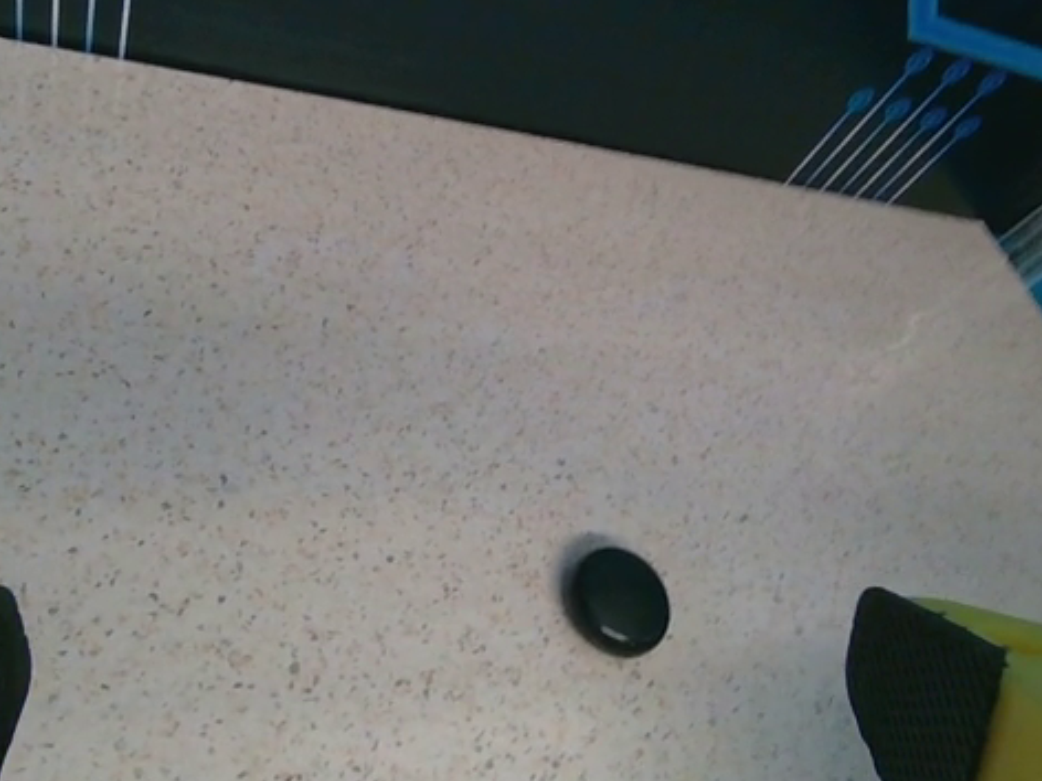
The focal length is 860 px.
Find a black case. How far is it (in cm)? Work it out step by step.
Position in the image: (621, 598)
Opposite edges: (576, 560), (659, 643)
Size in the image = √((659 − 576)² + (643 − 560)²) = 117 px
Actual size ≈ 5.0 cm
Distance from the camera = focal length × actual size ÷ size in the image = 860 × 5.0 ÷ 117 = 36.8 cm
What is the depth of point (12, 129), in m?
0.443
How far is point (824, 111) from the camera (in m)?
0.626
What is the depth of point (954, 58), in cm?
60.3
